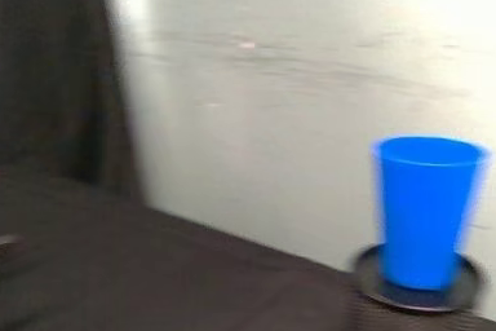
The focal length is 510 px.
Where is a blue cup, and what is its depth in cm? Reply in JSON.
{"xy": [429, 176], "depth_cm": 27.2}
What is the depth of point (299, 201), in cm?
91.1
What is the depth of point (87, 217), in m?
0.633
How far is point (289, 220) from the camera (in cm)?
93.8
